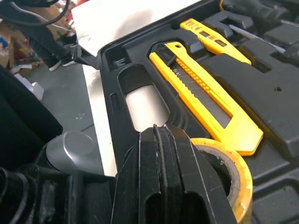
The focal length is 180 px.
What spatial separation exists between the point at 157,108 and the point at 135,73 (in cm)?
4.2

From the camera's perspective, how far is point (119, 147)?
0.114 metres

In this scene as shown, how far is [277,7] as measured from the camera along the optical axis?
164mm

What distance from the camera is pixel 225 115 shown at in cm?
11.5

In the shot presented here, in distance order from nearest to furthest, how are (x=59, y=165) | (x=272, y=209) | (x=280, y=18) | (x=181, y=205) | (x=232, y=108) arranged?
(x=181, y=205)
(x=272, y=209)
(x=232, y=108)
(x=280, y=18)
(x=59, y=165)

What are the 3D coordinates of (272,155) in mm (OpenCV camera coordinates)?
(63, 21, 92)

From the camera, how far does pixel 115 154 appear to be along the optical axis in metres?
0.112

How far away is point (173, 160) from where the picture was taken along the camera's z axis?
0.065m

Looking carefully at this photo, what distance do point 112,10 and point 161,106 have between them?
0.383 metres

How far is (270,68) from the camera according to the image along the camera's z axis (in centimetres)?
12.4

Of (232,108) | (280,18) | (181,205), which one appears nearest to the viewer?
(181,205)

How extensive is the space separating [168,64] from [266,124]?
9.2cm

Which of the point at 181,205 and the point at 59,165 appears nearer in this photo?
the point at 181,205

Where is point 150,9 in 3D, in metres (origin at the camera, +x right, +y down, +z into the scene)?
(0.002, -0.197, 0.345)

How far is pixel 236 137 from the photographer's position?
0.332 ft

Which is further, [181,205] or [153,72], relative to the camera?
[153,72]

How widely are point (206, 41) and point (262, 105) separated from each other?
93mm

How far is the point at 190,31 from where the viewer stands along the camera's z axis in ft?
0.628

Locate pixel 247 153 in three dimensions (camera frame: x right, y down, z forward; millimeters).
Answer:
(51, 21, 96)

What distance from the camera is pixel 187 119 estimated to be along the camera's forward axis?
0.121 metres

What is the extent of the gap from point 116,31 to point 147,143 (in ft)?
1.014

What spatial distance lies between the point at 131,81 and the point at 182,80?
51 millimetres

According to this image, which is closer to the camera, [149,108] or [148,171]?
[148,171]
